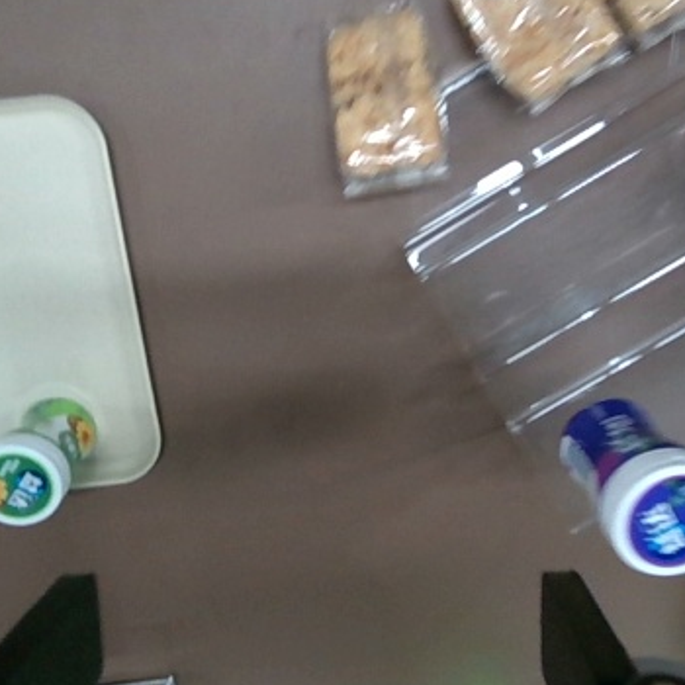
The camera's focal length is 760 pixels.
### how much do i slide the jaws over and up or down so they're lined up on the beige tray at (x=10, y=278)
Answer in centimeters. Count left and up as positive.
[23.5, 3.6]

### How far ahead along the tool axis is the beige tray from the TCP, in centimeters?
35.3

